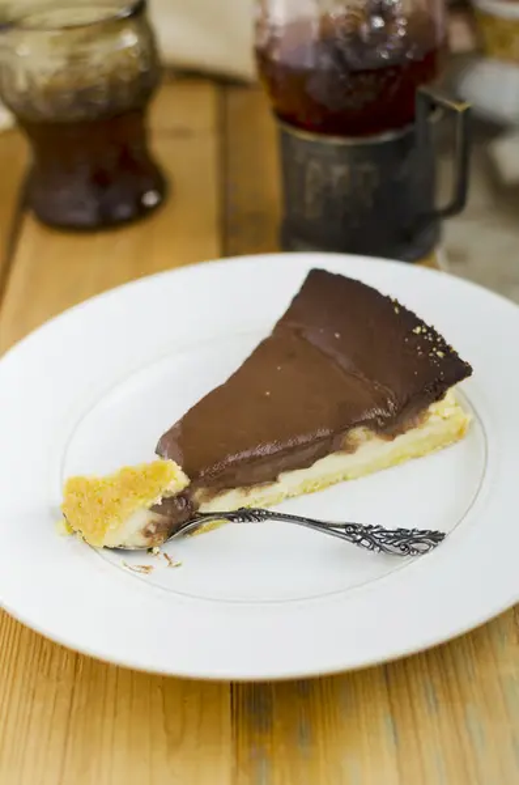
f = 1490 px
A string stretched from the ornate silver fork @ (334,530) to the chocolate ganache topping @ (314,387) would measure 0.071 m.
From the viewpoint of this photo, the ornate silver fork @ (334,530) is 0.554 m away.
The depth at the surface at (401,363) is 0.605 m.
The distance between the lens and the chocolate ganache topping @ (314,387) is 0.600 m.
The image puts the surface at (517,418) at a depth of 0.594 m.
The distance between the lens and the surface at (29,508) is 0.568 m.
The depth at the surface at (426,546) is 0.543 m.
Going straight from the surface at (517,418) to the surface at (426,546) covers 0.080 m.
